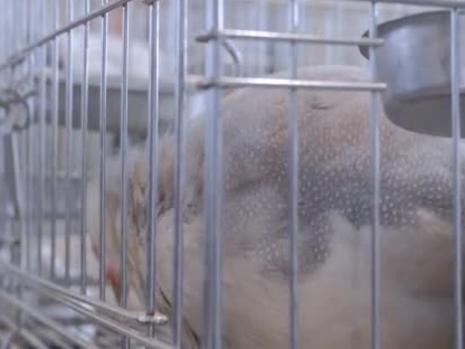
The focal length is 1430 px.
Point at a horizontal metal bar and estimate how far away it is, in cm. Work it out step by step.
Position in the image: (290, 84)
Opposite edges: (200, 84), (383, 86)
Size in pixels = √((383 - 200)² + (86 - 84)²) = 183 px
Real size ≈ 8.2 cm
Depth = focal length × real size / size in pixels = 1430 × 8.2 / 183 = 64.1 cm
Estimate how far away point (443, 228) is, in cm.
77.7
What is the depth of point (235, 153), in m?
0.793
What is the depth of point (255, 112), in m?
0.805
